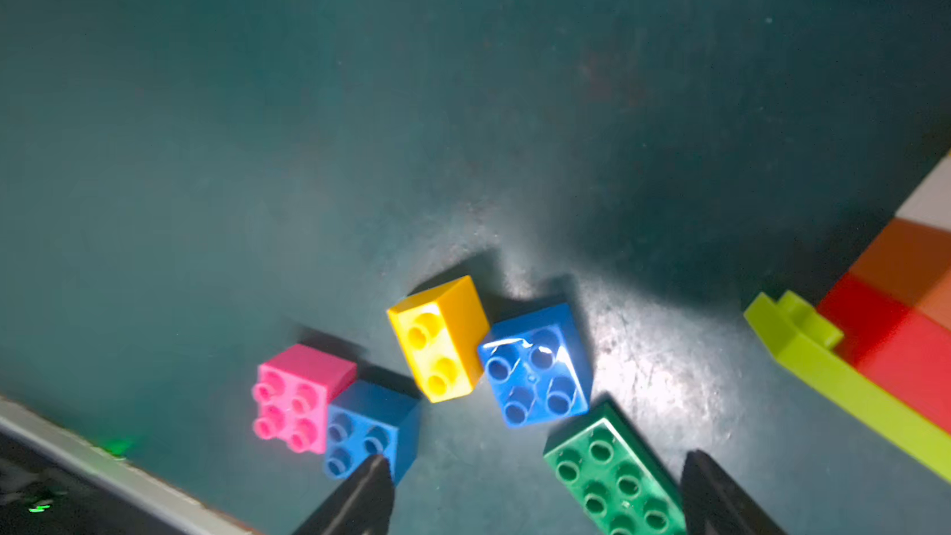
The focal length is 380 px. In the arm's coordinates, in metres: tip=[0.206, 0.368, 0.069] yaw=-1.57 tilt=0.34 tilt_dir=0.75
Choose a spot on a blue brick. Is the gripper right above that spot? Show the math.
Blue brick: pixel (532, 353)
Where the gripper would land: (553, 397)
Error right in the picture ≈ -0.007 m
Error up in the picture ≈ 0.014 m
Picture right, in the arm's axes = (cos(yaw), sin(yaw)) = (cos(-1.57), sin(-1.57)) = (0.001, -1.000)
Picture up, in the arm's axes = (-sin(yaw), cos(yaw)) = (1.000, 0.001)
Move = error right · picture right + error up · picture up = -0.007 · (0.001, -1.000) + 0.014 · (1.000, 0.001) = (0.014, 0.007) m
New position = tip + move = (0.206, 0.368) + (0.014, 0.007) = (0.220, 0.375) m
Length of the move = √(0.014² + 0.007²) = 0.016 m
Lined up (within 0.02 m)? 0.016 < 0.02, so yes
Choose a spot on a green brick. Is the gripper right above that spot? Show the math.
Green brick: pixel (620, 484)
Where the gripper would land: (553, 397)
Error right in the picture ≈ 0.024 m
Error up in the picture ≈ -0.037 m
Picture right, in the arm's axes = (cos(yaw), sin(yaw)) = (cos(-1.57), sin(-1.57)) = (0.001, -1.000)
Picture up, in the arm's axes = (-sin(yaw), cos(yaw)) = (1.000, 0.001)
Move = error right · picture right + error up · picture up = 0.024 · (0.001, -1.000) + (-0.037) · (1.000, 0.001) = (-0.037, -0.024) m
New position = tip + move = (0.206, 0.368) + (-0.037, -0.024) = (0.169, 0.344) m
Length of the move = √((-0.037)² + (-0.024)²) = 0.044 m
Lined up (within 0.02 m)? 0.044 ≥ 0.02, so no
